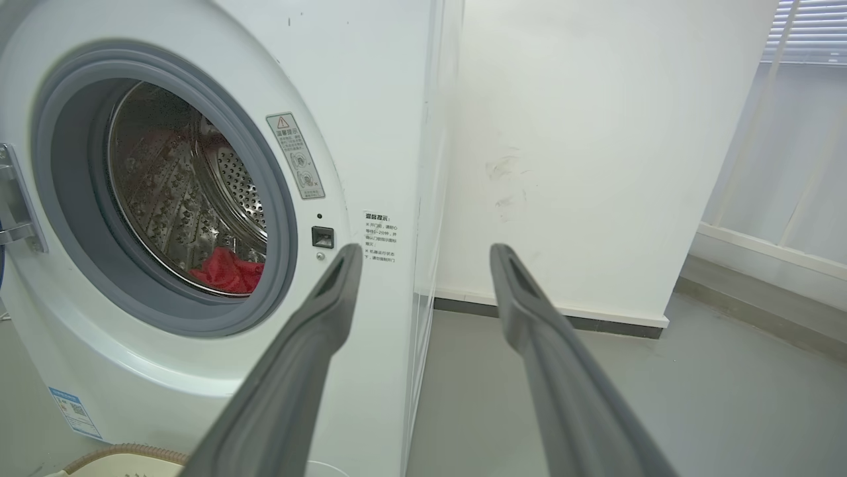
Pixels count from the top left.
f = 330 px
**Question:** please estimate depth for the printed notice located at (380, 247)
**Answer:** About 0.311 meters.

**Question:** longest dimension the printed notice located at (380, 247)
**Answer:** About 0.047 meters.

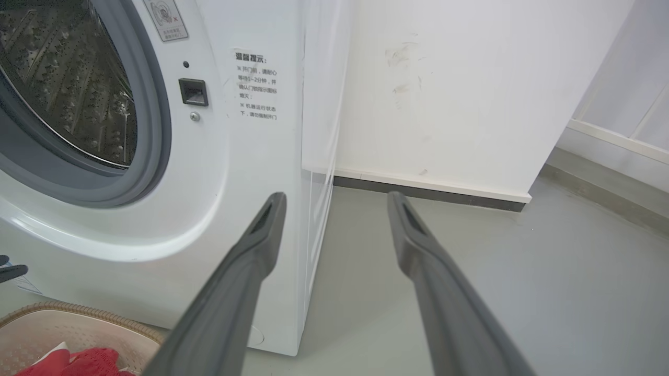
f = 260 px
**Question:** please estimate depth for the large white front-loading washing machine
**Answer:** About 0.231 meters.

